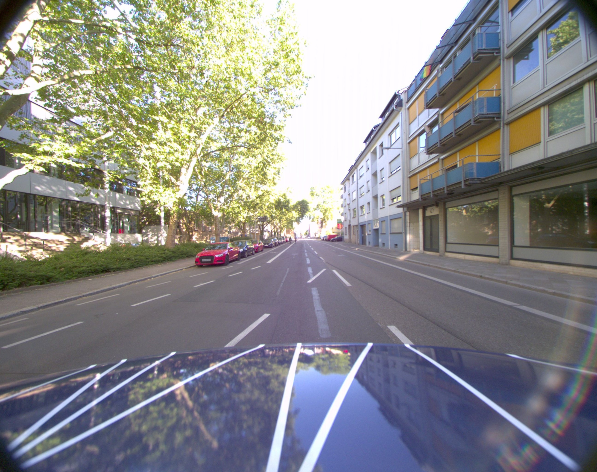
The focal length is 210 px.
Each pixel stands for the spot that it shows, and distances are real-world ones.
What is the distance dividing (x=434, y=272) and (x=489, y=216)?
271 inches

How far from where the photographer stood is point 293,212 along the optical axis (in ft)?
202

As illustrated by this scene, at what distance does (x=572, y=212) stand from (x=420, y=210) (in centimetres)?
811

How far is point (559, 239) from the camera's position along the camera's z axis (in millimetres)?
12702

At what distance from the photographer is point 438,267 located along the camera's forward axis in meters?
10.1

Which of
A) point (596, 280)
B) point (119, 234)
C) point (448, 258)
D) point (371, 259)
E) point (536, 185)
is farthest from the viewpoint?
point (119, 234)

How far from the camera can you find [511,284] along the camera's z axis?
21.8ft

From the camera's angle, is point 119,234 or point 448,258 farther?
point 119,234

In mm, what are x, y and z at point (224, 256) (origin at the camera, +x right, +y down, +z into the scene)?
(-4417, 1069, 12295)

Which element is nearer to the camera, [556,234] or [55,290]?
[55,290]

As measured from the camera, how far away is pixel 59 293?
6886 mm

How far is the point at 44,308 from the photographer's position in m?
5.54

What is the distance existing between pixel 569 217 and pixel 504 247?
8.48 meters

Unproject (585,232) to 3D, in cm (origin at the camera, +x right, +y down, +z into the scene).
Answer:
(1731, -33, 1268)

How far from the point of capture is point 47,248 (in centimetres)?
1270

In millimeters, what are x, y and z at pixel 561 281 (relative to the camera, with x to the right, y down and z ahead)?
(8148, 1359, 6533)

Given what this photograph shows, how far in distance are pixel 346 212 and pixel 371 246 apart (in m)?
16.7

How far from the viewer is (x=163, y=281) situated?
8.96 m

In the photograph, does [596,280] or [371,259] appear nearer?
[596,280]

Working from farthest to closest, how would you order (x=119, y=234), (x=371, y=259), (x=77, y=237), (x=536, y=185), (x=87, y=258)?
(x=119, y=234) > (x=77, y=237) > (x=371, y=259) > (x=87, y=258) > (x=536, y=185)

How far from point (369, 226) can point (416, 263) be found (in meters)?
16.6

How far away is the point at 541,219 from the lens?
12.7 meters

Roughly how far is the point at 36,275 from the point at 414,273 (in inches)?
556
